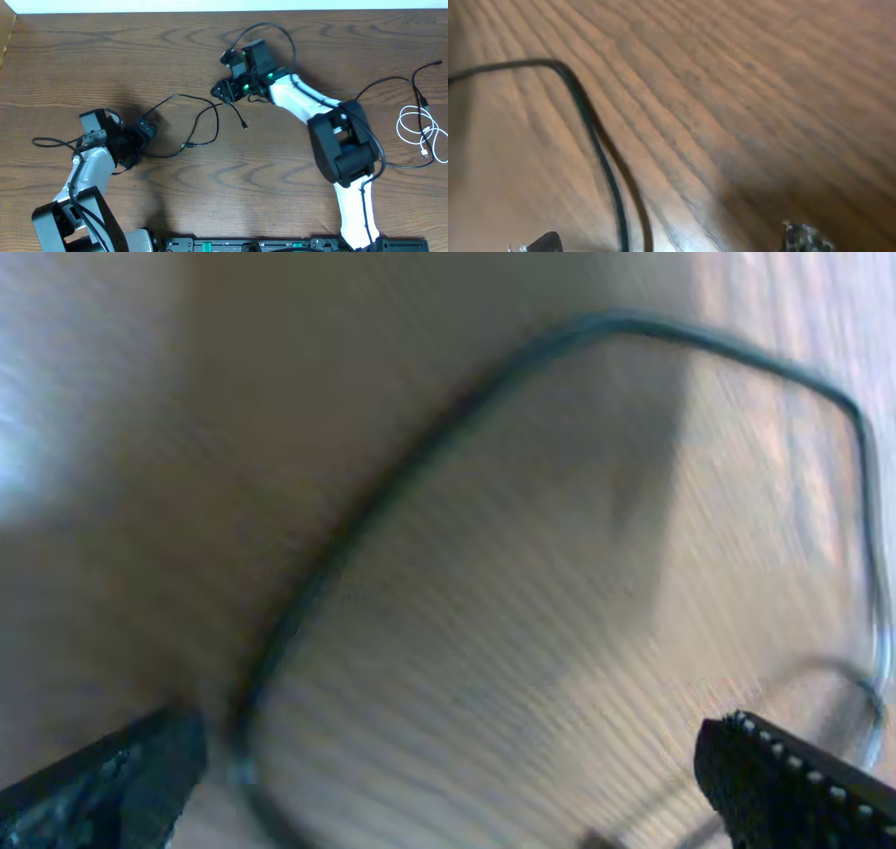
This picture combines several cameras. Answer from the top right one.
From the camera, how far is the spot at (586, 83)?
~18.3 cm
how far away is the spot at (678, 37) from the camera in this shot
~16.3 cm
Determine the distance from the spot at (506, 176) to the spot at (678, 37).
~12.9 cm
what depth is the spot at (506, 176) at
~19.6 cm
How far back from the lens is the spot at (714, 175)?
~13.8 cm
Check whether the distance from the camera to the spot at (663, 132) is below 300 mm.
yes
